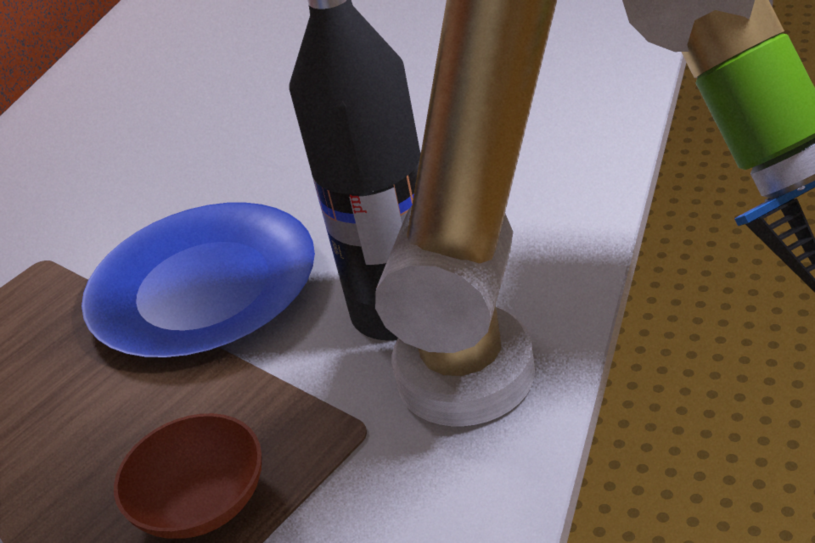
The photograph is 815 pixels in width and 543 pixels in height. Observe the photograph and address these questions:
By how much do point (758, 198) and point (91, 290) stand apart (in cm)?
169.8

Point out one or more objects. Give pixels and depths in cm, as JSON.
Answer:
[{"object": "plate", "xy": [198, 279], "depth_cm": 103.5}]

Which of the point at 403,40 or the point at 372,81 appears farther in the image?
the point at 403,40

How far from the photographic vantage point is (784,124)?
709 mm

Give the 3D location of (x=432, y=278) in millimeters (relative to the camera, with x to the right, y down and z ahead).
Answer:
(17, 5, 761)

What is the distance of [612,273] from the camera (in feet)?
3.133

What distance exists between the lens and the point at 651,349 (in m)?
2.063

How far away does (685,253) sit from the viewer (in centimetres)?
225.8

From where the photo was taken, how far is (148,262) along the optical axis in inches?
41.90

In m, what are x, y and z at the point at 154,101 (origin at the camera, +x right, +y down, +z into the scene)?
(-0.307, -0.207, 1.336)

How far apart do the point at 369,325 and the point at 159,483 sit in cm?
21.6

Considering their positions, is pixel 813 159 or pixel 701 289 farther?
pixel 701 289

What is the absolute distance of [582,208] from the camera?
40.67 inches

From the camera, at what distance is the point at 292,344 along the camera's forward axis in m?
0.953

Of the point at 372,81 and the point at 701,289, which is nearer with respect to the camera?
the point at 372,81

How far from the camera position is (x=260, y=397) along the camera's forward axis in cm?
90.5

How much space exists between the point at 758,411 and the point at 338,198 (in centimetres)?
128.6

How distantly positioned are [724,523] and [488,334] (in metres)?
1.076
